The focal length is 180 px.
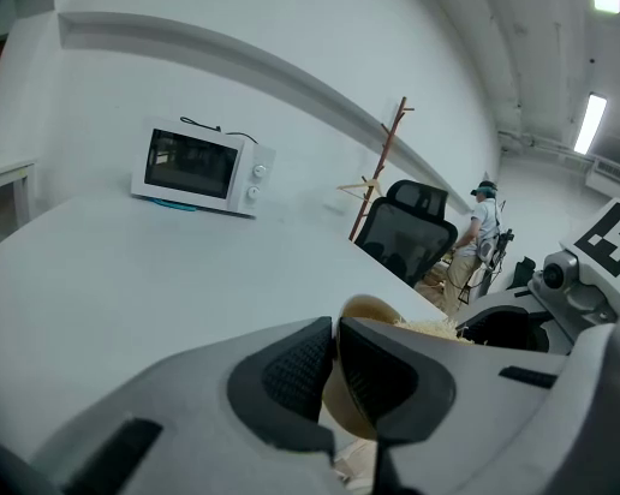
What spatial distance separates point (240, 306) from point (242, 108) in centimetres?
100.7

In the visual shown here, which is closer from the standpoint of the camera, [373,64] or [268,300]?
[268,300]

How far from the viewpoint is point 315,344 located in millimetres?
94

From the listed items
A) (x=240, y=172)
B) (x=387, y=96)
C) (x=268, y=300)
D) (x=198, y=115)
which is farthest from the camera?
(x=387, y=96)

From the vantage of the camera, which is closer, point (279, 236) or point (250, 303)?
point (250, 303)

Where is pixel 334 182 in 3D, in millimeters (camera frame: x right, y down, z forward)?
(171, -470, 1236)

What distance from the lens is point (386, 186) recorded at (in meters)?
1.441

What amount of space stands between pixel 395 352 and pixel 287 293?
288 mm

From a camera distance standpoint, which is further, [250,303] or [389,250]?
[389,250]

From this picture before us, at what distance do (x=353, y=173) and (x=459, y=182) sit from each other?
5.488 feet

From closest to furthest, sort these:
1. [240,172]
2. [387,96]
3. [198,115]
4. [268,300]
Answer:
[268,300]
[240,172]
[198,115]
[387,96]

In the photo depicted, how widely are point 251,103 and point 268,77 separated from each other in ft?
0.599

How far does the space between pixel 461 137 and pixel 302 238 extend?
7.530ft

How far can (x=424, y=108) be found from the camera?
3.525 feet

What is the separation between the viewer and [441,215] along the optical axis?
26.98 inches

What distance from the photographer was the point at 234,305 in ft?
0.894

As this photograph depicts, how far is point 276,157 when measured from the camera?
1001 millimetres

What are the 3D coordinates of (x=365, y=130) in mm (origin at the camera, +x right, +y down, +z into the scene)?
(392, -855, 1119)

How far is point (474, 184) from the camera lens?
1995 millimetres

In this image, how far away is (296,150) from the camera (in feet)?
3.363

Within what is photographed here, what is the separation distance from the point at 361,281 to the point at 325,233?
339mm

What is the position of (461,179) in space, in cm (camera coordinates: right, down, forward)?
(196.3, -86.3, 177.1)

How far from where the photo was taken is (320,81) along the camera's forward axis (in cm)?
74.8
